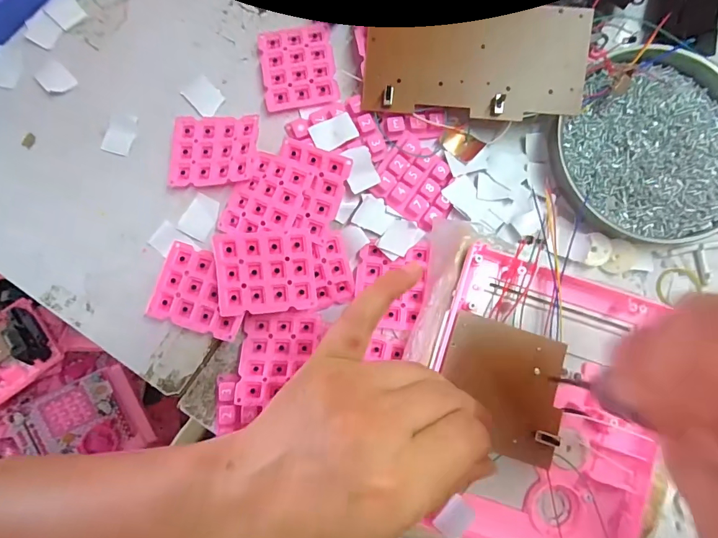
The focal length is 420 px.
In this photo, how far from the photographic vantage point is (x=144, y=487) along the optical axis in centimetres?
19.2

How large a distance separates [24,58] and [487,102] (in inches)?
12.91

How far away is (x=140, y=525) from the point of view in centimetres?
18.3

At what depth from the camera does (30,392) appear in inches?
25.07

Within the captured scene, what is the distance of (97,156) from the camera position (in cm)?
29.6

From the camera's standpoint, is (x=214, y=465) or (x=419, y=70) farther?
(x=419, y=70)

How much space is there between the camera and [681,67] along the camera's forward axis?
0.301 meters

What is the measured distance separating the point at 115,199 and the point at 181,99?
3.28 inches

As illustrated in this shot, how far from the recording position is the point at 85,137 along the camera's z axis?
0.295 m

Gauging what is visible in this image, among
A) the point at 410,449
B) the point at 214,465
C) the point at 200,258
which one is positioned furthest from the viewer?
the point at 200,258

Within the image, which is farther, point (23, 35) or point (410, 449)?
point (23, 35)

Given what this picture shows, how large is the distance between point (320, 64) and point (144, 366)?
0.235m

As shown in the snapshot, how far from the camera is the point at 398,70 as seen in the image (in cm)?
28.4

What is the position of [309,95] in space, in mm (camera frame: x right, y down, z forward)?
(-34, -120, 293)

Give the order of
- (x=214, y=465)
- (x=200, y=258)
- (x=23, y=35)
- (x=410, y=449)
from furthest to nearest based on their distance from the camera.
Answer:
(x=23, y=35)
(x=200, y=258)
(x=214, y=465)
(x=410, y=449)

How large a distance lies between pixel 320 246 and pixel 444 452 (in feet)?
0.505

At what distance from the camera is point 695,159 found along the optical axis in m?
0.294

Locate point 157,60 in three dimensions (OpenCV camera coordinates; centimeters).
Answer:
(-14.4, -14.9, 30.3)

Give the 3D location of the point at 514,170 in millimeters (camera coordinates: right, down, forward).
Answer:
(110, -70, 300)

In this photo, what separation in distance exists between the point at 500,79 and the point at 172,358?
283mm

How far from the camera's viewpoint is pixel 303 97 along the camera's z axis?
293 mm

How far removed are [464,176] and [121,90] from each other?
0.814 feet

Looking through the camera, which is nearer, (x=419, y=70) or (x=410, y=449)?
(x=410, y=449)
